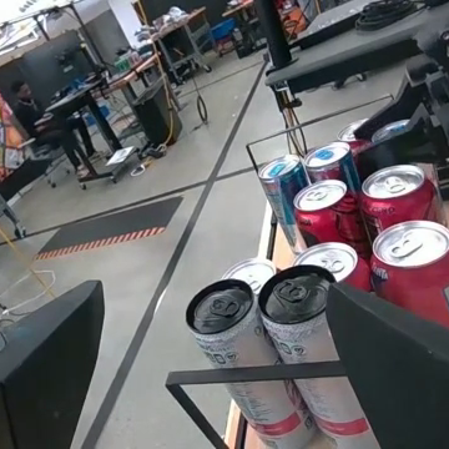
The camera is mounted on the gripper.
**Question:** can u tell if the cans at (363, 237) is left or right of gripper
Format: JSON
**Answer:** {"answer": "right"}

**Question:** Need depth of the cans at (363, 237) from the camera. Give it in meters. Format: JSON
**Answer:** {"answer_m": 0.410}

